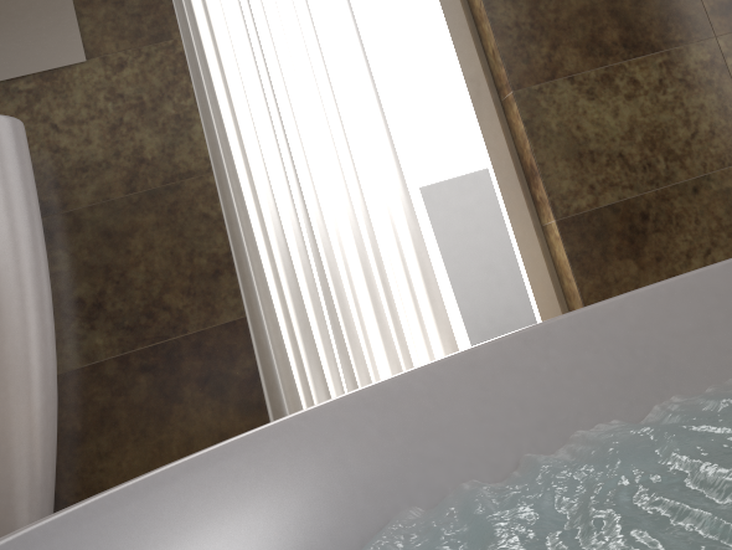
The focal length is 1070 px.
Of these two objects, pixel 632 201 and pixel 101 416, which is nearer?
pixel 101 416

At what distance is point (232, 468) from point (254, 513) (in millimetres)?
51

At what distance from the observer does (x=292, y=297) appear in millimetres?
2666

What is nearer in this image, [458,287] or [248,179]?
[248,179]

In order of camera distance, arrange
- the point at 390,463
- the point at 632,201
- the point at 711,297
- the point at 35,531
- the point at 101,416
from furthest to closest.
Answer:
the point at 632,201
the point at 101,416
the point at 711,297
the point at 390,463
the point at 35,531

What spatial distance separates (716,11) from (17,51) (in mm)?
1903

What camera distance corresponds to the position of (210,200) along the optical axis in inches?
107

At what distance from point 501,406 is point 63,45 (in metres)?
1.78

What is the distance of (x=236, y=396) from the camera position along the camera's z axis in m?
2.69

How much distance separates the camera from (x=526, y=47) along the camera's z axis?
286 cm

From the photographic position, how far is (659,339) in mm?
1395

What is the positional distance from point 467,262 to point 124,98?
299 cm

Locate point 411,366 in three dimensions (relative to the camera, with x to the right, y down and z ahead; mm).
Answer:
(110, 209, 2705)

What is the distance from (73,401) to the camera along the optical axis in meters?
2.63

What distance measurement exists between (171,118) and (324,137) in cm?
38

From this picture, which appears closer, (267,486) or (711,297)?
(267,486)

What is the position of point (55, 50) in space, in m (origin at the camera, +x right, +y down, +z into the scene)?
(-0.78, -0.55, 2.67)

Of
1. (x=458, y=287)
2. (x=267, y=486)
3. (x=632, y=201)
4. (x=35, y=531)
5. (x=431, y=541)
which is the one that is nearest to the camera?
(x=35, y=531)

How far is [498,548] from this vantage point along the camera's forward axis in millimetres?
906

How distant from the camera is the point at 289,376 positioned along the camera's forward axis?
264 cm

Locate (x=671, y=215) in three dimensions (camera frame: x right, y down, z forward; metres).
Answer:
(0.82, -0.15, 2.89)

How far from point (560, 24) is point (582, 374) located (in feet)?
5.69

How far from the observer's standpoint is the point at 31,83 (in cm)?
266
